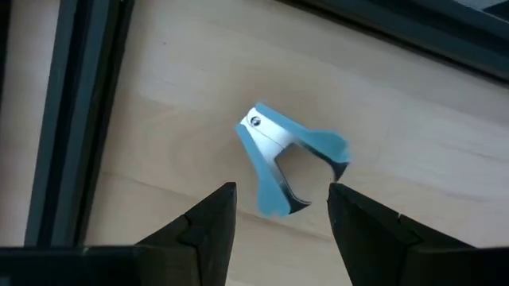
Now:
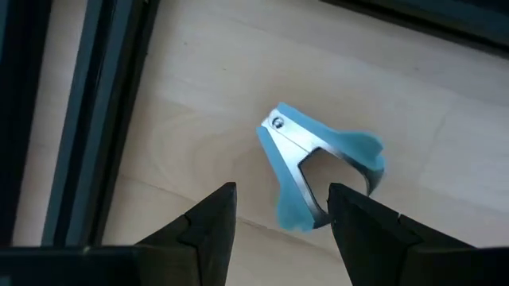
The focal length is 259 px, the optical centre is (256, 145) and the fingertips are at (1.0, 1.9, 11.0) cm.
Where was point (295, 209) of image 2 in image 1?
[273, 197]
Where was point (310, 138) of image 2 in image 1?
[285, 135]
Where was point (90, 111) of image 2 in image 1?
[70, 111]
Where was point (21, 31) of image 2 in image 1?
out of view
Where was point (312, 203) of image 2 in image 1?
[287, 191]
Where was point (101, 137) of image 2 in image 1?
[83, 137]
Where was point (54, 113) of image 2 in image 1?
[29, 112]
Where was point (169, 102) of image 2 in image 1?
[150, 99]
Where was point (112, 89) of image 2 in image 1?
[93, 88]
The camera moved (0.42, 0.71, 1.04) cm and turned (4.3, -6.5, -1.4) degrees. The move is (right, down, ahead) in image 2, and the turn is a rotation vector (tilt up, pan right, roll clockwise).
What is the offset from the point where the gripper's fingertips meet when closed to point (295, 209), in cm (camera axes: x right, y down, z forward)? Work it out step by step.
Match in image 1: (273, 197)
Lens distortion: small
With the camera's turn undone = (273, 197) rotated by (-4.3, 6.5, 1.4) degrees = (302, 219)
Parallax in y = 219 - 209 = 10 px
Pixels from centre = 219 - 145 = 74 px
Depth = (focal length * move down - pixels from centre * move ahead) / parallax = (259 * 0.71 - 74 * 1.04) / 10 = (183.89 - 76.96) / 10 = 106.93 / 10 = 10.7 cm
Right of the camera = (x - centre x) * depth / focal length = (295 - 256) * 10.7 / 259 = 1.6 cm
Down from the camera = (y - centre y) * depth / focal length = (209 - 145) * 10.7 / 259 = 2.6 cm
From the fingertips = (right, down, depth) - fingertips = (1.6, 2.6, 10.7) - (1.0, 1.9, 11.0) = (0.6, 0.7, -0.3) cm
Would the fingertips close on that exact spot? yes
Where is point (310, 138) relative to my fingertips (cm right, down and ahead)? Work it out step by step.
Match in image 1: (285, 135)
Lens distortion: small
With the camera's turn undone = (285, 135) rotated by (-4.3, 6.5, 1.4) degrees = (315, 156)
Parallax in y = 156 - 138 = 18 px
Pixels from centre = 156 - 145 = 11 px
Depth = (focal length * move down - pixels from centre * move ahead) / parallax = (259 * 0.71 - 11 * 1.04) / 18 = (183.89 - 11.44) / 18 = 172.45 / 18 = 9.6 cm
Right of the camera = (x - centre x) * depth / focal length = (310 - 256) * 9.6 / 259 = 2.0 cm
Down from the camera = (y - centre y) * depth / focal length = (138 - 145) * 9.6 / 259 = -0.3 cm
From the fingertips = (right, down, depth) - fingertips = (2.0, -0.3, 9.6) - (1.0, 1.9, 11.0) = (1.0, -2.2, -1.4) cm
Would the fingertips close on that exact spot? no
